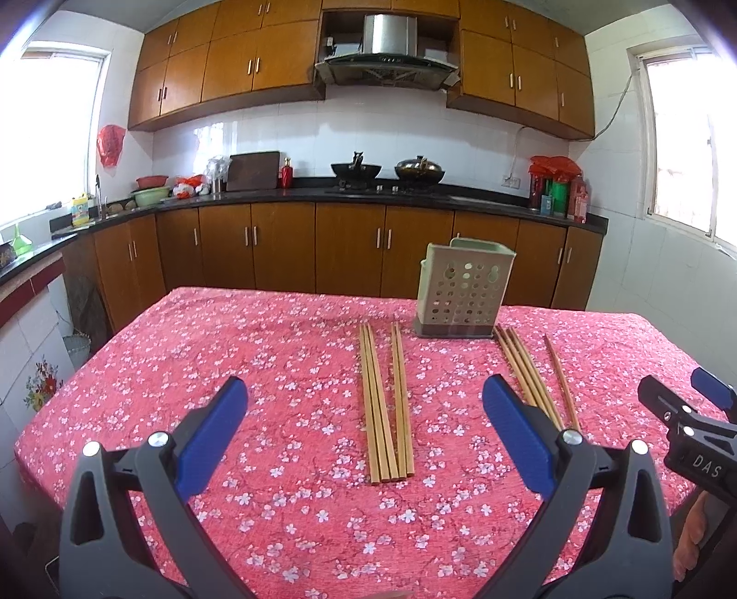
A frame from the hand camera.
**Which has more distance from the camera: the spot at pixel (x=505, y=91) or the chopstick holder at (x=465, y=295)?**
spot at pixel (x=505, y=91)

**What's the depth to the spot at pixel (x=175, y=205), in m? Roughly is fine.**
1.4

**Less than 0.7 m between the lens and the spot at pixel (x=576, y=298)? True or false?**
False.

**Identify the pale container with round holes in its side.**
It is a plastic utensil or chopstick holder.

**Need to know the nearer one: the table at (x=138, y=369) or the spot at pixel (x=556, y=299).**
table at (x=138, y=369)

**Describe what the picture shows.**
A kitchen with wooden cupboards and a dark counter is seen behind a table covered in a pink-red floral cloth, with chopsticks and a perforated plastic holder on it and gripper jaws in the foreground.

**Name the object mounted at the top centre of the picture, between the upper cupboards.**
It is a range hood.

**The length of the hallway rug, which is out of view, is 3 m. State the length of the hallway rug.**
3 m

